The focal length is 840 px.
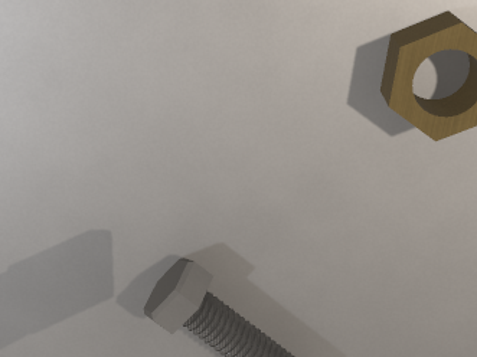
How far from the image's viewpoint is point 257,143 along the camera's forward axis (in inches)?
8.67

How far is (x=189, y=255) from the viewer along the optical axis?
0.23 m

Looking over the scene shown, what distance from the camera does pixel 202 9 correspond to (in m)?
0.21

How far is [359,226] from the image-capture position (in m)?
0.23

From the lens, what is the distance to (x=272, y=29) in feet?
0.68

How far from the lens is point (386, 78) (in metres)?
0.21

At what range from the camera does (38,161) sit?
0.730ft
